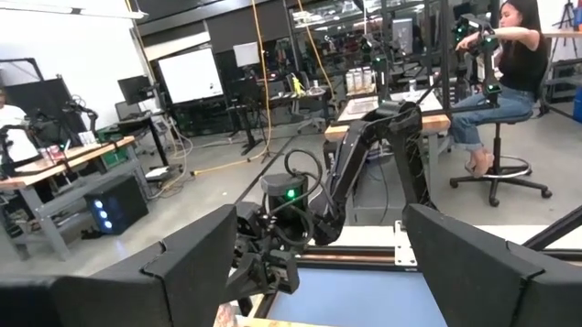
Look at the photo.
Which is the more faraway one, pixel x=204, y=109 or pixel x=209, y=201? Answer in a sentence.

Of pixel x=204, y=109 and pixel x=209, y=201, the one with the larger depth is pixel x=204, y=109.

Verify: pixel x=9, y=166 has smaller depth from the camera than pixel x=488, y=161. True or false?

False

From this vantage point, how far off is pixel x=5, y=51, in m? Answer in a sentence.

The camera is separated from pixel x=5, y=51 by 3.26 m.

